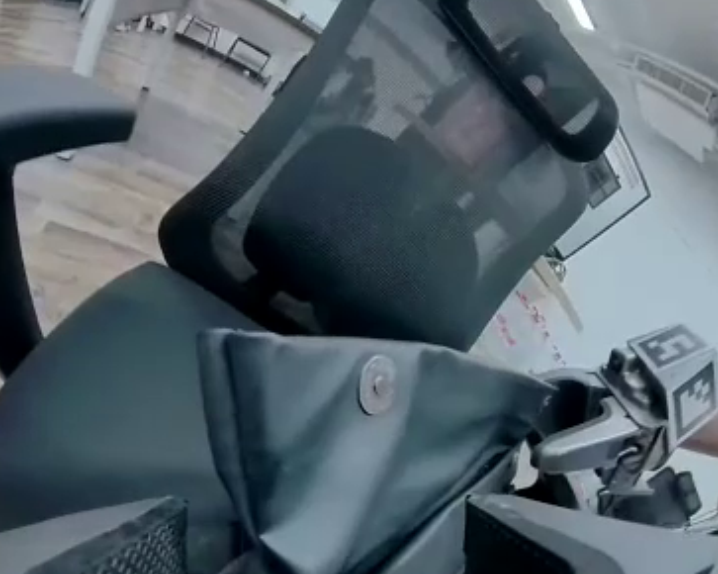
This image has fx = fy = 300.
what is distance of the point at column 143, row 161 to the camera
107.2 cm from the camera.
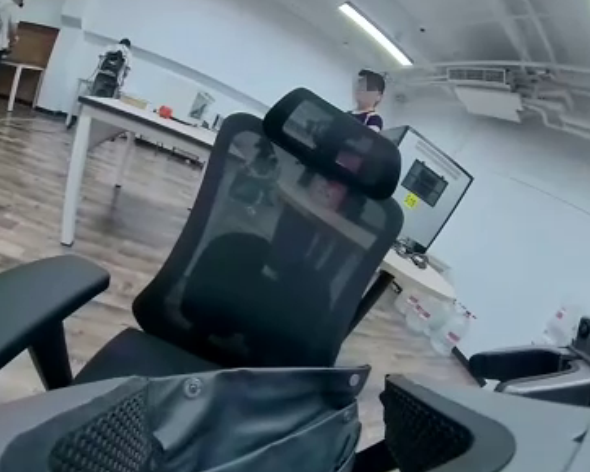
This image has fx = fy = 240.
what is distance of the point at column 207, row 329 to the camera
49.6 cm from the camera.
